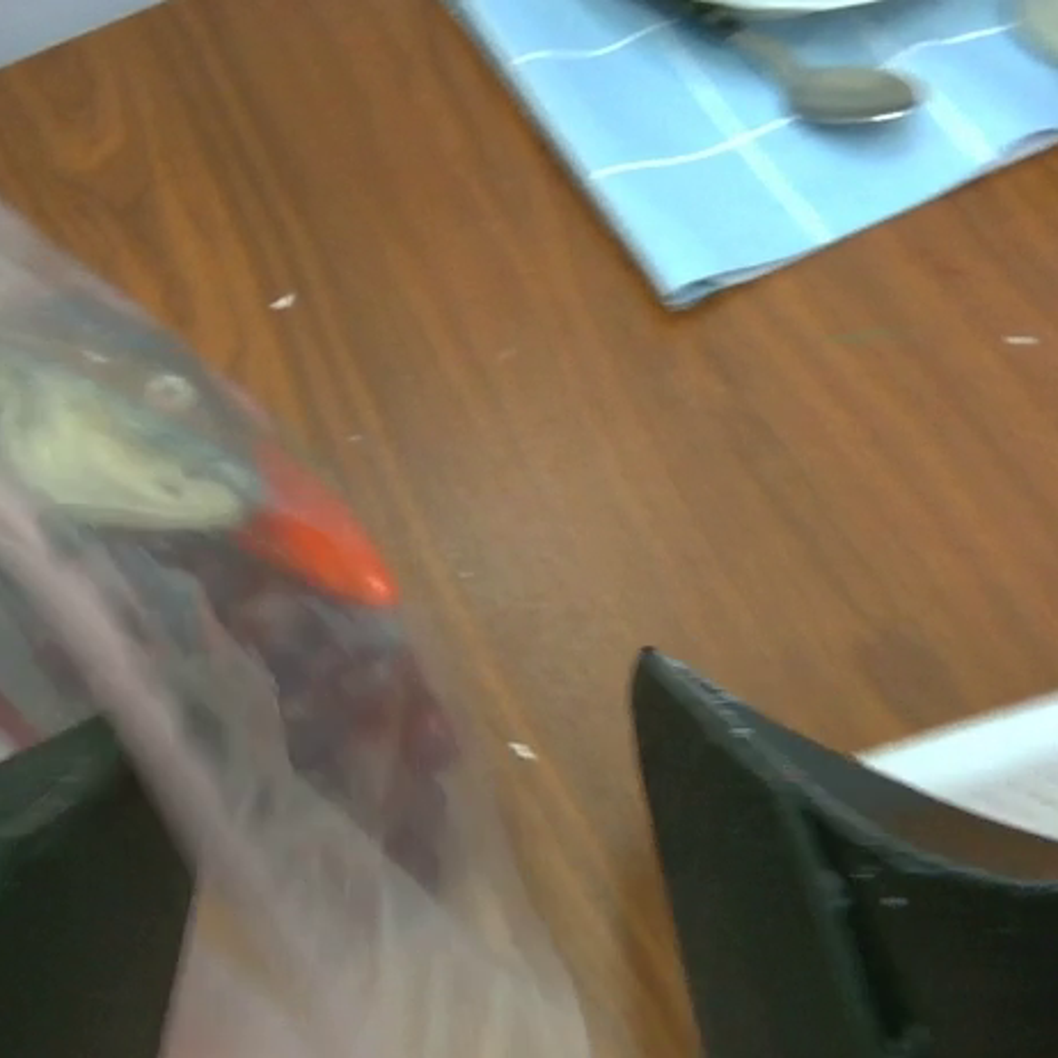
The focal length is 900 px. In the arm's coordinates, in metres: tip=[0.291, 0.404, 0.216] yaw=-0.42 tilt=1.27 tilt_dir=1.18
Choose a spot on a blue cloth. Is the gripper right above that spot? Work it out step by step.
Blue cloth: at (678, 138)
Spot straight below the gripper: (483, 818)
Gap right in the picture ≈ 0.100 m
Gap up in the picture ≈ 0.306 m
Picture right, in the arm's axes = (cos(yaw), sin(yaw)) = (cos(-0.42), sin(-0.42)) = (0.913, -0.408)
Picture up, in the arm's axes = (-sin(yaw), cos(yaw)) = (0.408, 0.913)
Move = gap right × picture right + gap up × picture up = 0.100 × (0.913, -0.408) + 0.306 × (0.408, 0.913) = (0.216, 0.239) m
New position = tip + move = (0.291, 0.404) + (0.216, 0.239) = (0.507, 0.643) m
Distance to move = √(0.216² + 0.239²) = 0.322 m
Lined up (within 0.02 m)? 0.322 ≥ 0.02, so no
